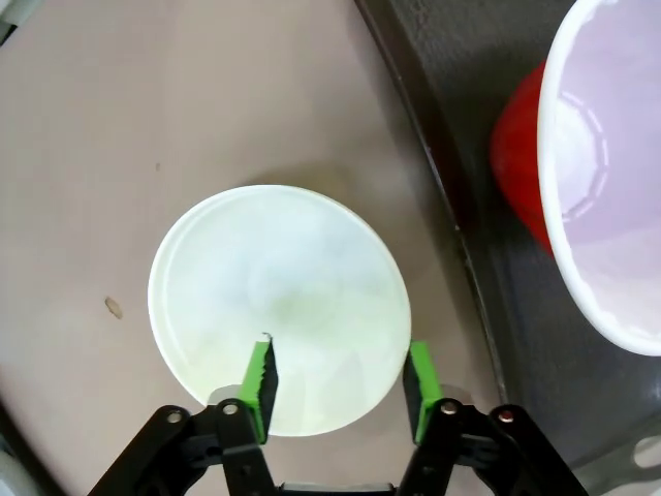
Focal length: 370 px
Query: Find the depth of the spot at (91, 374).
Result: The distance between the camera and the spot at (91, 374) comes out to 0.228 meters.
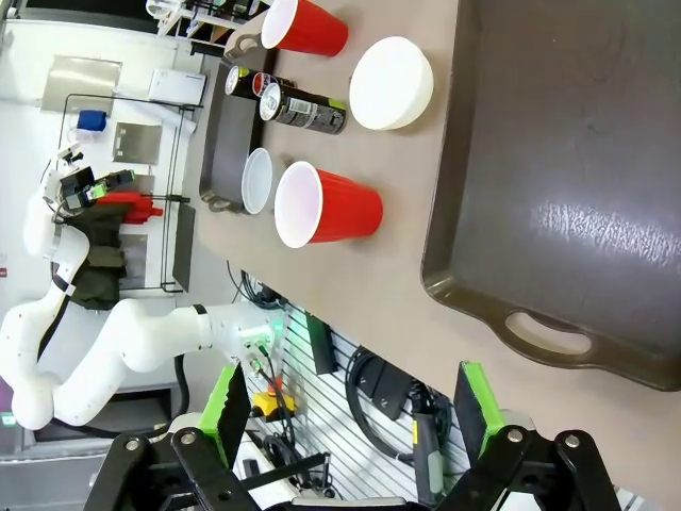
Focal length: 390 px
Query: Find the depth of the spot at (488, 60).
Result: The distance between the camera and the spot at (488, 60) comes out to 0.342 meters.
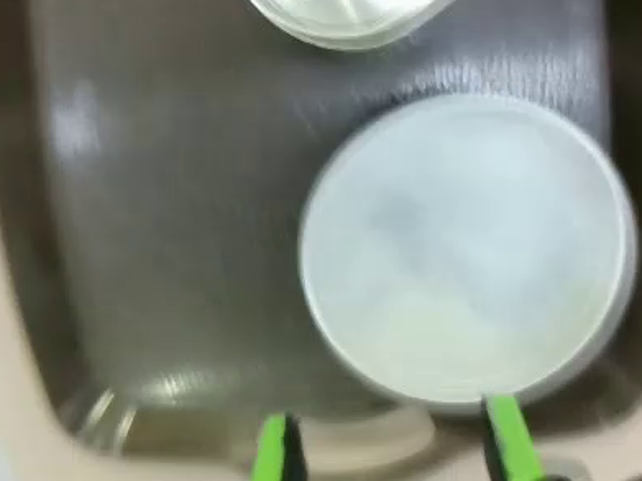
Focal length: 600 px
Query: Find the depth of the spot at (316, 82).
Result: The distance between the camera and the spot at (316, 82) comes out to 0.230 meters.
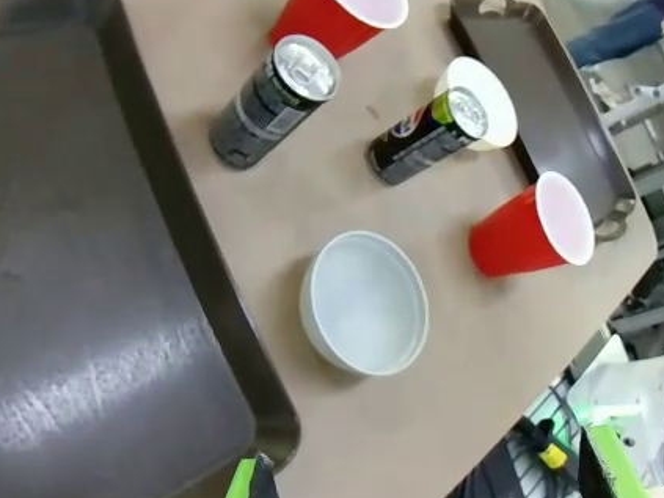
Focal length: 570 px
Query: Find the depth of the spot at (550, 189).
Result: The distance between the camera and the spot at (550, 189) comes out to 0.520 meters.
